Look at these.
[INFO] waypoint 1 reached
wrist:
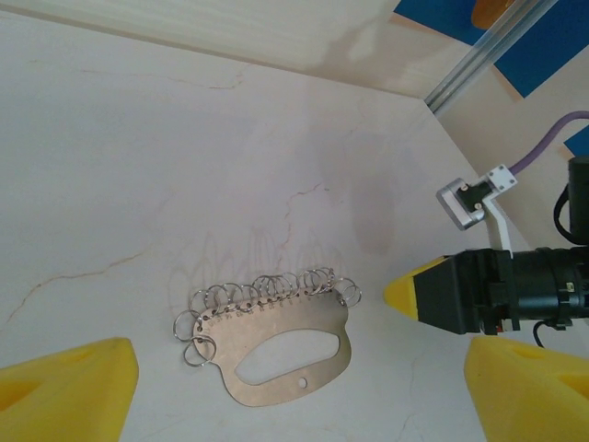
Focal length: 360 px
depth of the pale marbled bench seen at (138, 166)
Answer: 0.324 m
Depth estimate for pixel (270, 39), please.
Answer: 0.512 m
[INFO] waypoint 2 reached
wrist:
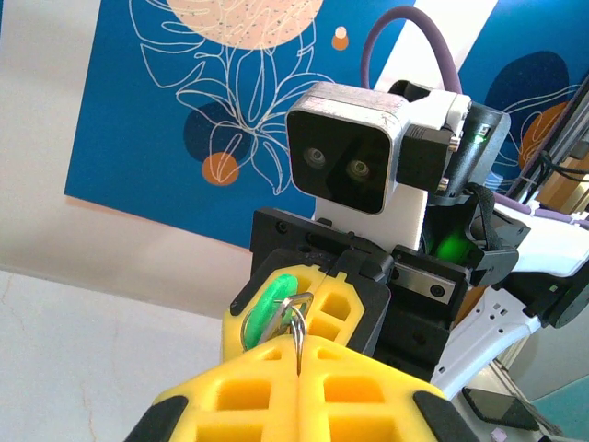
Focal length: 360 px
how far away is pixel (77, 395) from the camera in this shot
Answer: 0.454 m
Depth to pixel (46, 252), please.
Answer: 0.639 m
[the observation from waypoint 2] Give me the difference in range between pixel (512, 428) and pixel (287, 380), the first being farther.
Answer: 0.663 m
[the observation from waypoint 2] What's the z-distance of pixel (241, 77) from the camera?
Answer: 0.560 m
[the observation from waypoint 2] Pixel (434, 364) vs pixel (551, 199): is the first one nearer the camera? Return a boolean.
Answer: true
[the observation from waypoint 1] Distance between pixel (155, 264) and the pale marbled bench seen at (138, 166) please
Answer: 0.099 m
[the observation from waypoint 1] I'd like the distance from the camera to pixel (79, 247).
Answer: 0.260 m
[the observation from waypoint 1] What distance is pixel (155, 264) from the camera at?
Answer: 0.281 m
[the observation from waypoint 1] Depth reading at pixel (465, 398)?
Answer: 0.358 m
